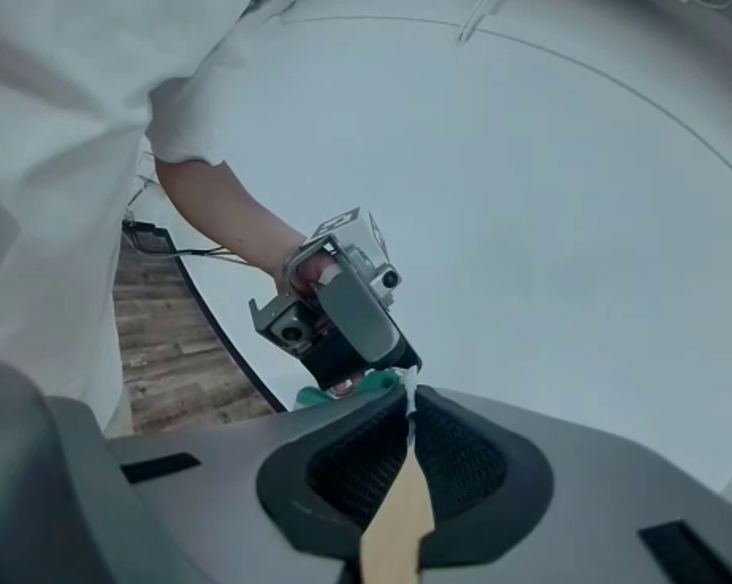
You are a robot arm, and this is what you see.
quick q: the surface at (305, 317) under 96 millimeters from the cam?
Answer:
Nope.
What distance is the surface at (227, 394) from the camera at, in millimeters?
Answer:
1182 millimeters.
Depth reading at the surface at (495, 333), in millimeters?
Answer:
713 millimeters.
Let me know the depth of the surface at (232, 125). (Unit: millimeters)
Answer:
1423 millimeters.
From the camera, how far is the surface at (301, 152), in millimeters?
Answer:
1081 millimeters.
Guess how far the surface at (520, 97) is from the lens. (Unit: millimeters)
Answer:
594 millimeters.
